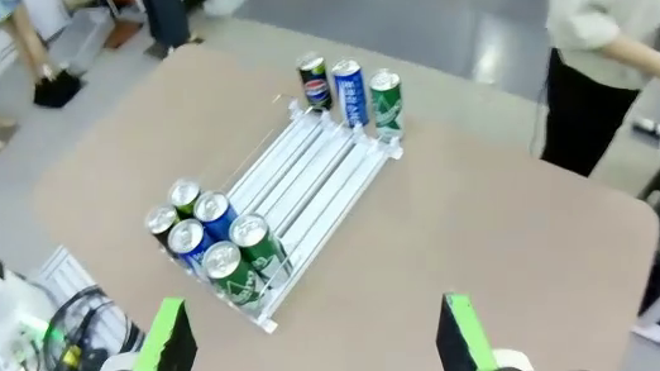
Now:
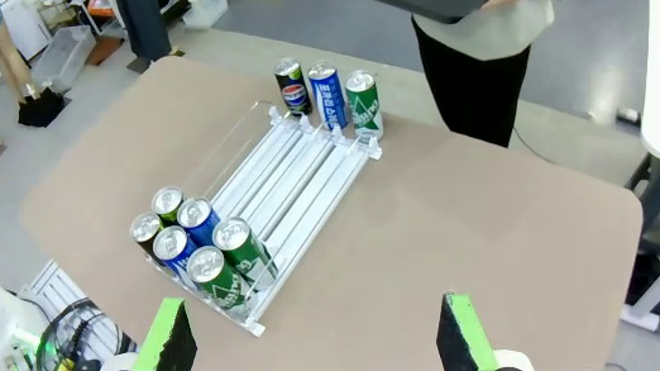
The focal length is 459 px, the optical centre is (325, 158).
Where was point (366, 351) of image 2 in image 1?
[377, 354]
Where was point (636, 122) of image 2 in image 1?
[653, 132]
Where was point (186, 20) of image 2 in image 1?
[206, 8]
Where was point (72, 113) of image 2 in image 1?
[88, 96]
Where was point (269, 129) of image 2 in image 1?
[290, 124]
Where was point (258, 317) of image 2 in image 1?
[271, 314]
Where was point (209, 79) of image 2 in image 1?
[229, 69]
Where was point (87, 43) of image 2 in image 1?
[106, 26]
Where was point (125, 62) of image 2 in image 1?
[143, 47]
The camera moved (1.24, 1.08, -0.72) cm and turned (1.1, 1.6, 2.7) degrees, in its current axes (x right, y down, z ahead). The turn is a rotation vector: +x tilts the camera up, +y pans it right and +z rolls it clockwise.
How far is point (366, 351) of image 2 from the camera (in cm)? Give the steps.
Same point in image 1: (377, 354)
Lens distortion: too large to triangulate
Depth ≈ 58.6 cm
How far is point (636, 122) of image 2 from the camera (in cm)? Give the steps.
Same point in image 1: (653, 132)
Lens distortion: too large to triangulate
Depth ≈ 178.3 cm
